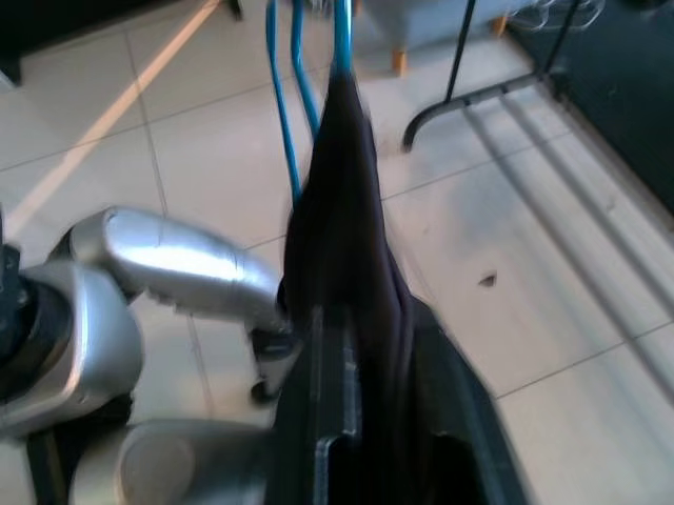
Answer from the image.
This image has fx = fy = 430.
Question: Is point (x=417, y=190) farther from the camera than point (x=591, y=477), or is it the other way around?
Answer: point (x=417, y=190)

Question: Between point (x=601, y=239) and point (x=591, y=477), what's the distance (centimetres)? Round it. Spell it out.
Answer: fifty centimetres

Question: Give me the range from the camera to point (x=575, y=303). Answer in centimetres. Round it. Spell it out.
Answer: ninety-two centimetres

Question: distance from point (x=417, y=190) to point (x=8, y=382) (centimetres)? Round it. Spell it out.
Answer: ninety-five centimetres

